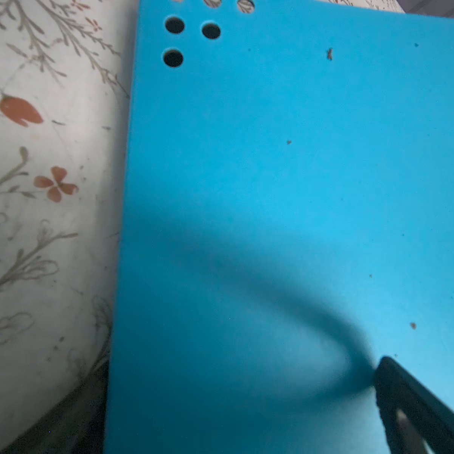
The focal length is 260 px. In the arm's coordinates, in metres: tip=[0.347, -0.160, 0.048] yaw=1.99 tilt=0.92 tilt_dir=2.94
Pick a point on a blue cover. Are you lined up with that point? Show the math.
Blue cover: at (367, 201)
Going straight down, the gripper lands at: (245, 374)
Gap right in the image: about 0.035 m
Gap up in the image: about 0.061 m
Image right, in the arm's axes = (cos(yaw), sin(yaw)) = (cos(1.99), sin(1.99)) = (-0.407, 0.913)
Image up, in the arm's axes = (-sin(yaw), cos(yaw)) = (-0.913, -0.407)
Move = gap right * image right + gap up * image up = 0.035 * (-0.407, 0.913) + 0.061 * (-0.913, -0.407) = (-0.070, 0.007) m
Goal = tip + move = (0.347, -0.160) + (-0.070, 0.007) = (0.277, -0.153) m
Length of the move = sqrt((-0.070)^2 + 0.007^2) = 0.070 m
Lined up (within 0.02 m)? 0.070 >= 0.02, so no
